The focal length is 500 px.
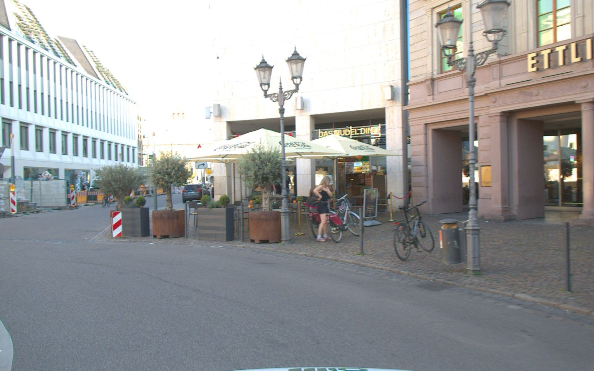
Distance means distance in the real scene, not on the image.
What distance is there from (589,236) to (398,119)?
10000mm

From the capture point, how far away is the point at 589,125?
13.5m

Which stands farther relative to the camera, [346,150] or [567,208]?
[567,208]

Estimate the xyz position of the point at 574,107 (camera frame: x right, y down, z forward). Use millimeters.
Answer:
(7850, -2068, 14404)

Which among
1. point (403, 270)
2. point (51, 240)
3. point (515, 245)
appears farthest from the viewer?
point (51, 240)

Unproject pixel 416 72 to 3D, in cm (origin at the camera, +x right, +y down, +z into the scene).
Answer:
(443, -406, 1932)

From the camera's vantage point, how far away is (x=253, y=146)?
13.9 m

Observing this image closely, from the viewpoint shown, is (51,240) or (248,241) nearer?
(248,241)

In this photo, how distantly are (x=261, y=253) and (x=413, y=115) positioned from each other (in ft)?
35.4

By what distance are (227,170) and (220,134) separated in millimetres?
1711

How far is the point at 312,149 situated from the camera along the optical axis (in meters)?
14.9

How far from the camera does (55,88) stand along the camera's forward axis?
1863 inches

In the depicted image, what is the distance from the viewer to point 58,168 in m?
47.4

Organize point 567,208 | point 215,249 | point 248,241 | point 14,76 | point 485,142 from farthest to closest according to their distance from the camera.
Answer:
1. point 14,76
2. point 567,208
3. point 485,142
4. point 248,241
5. point 215,249

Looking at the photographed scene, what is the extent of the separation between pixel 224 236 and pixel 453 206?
1001 centimetres

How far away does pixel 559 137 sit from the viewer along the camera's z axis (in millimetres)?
19242

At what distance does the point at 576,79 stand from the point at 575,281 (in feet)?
28.1

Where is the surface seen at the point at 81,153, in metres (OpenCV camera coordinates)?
(-23.53, -2.96, 53.33)

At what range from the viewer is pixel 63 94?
162 feet

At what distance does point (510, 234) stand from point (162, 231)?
373 inches

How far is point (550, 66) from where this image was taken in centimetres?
1445

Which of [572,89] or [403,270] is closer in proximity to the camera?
[403,270]

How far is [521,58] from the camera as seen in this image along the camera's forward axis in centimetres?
1530
